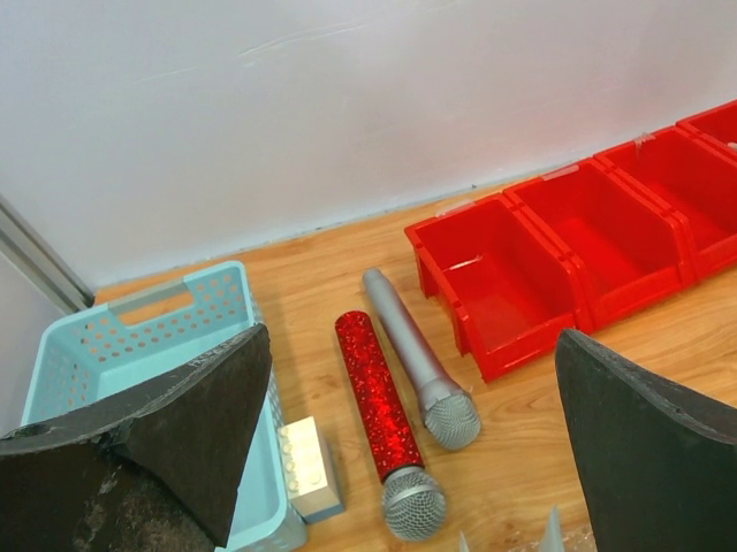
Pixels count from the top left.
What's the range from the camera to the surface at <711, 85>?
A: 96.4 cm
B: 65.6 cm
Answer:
B
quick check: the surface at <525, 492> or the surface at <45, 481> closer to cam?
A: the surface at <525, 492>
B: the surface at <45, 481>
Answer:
B
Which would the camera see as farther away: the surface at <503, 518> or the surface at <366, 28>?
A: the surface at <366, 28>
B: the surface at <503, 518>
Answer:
A
